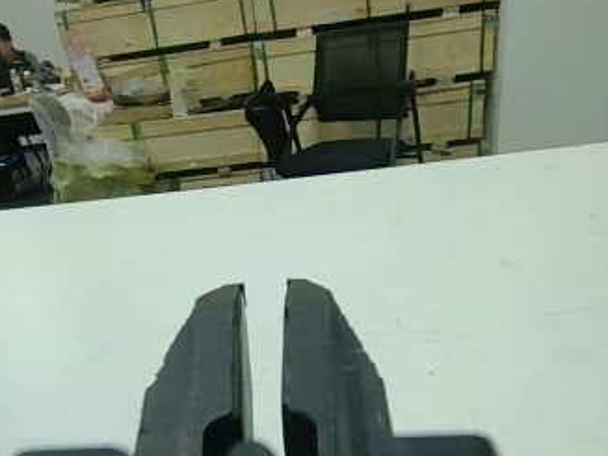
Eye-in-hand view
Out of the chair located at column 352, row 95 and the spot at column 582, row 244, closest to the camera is the spot at column 582, row 244.
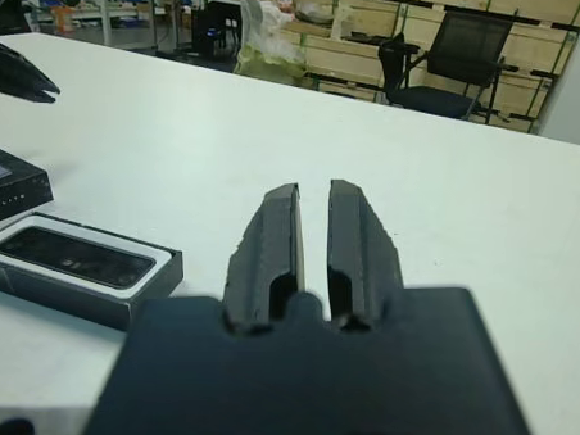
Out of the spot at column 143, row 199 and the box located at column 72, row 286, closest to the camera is the box located at column 72, row 286.
